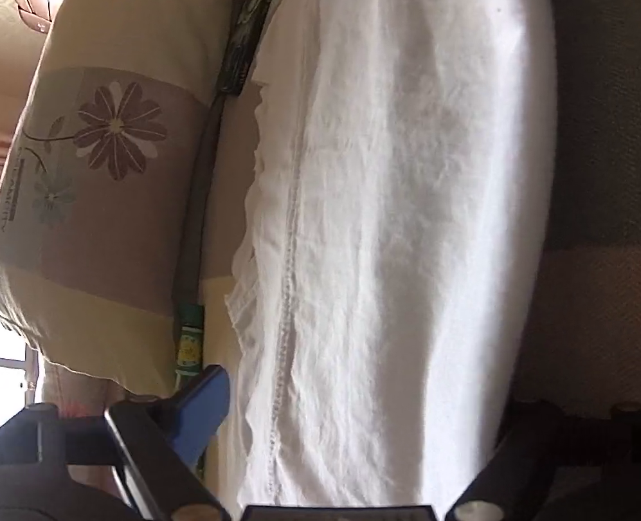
What's the camera's distance to the spot at pixel (512,6), in mm?
129

What's the as-the-crow-flies distance from the spot at pixel (297,455) to the spot at pixel (156,453), in mm?
173

What depth would a depth sensor at the camera report for the spot at pixel (451,203), in mm?
158

What's the range from the camera to the spot at pixel (297,455), in mm?
238

What is the direct line distance between the spot at pixel (512,6) and the spot at pixel (358,478), in mm?
186

I'd like the distance from the camera to the spot at pixel (358,478). Use mm.
183

Calculate the distance from the spot at pixel (451,203) to the spot at pixel (593,258). Use mm.
60

